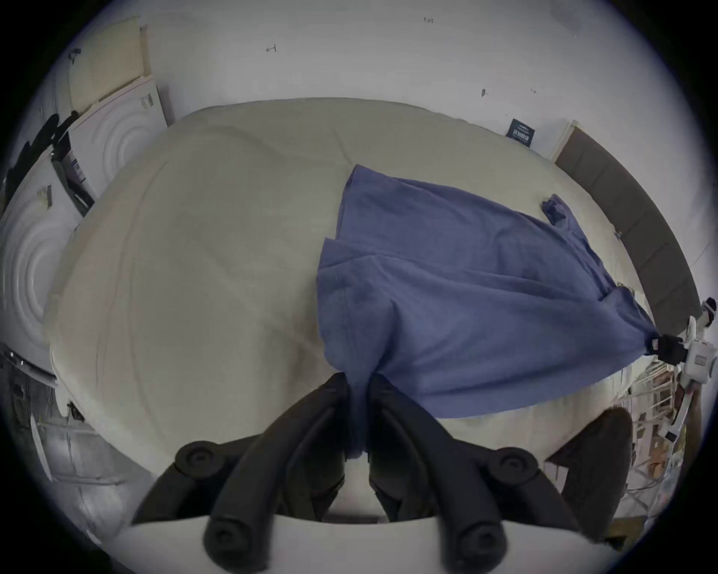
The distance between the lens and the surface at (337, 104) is 0.564 meters.
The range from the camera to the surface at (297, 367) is 0.169 meters.
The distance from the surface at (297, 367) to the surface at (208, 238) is 0.196 meters.
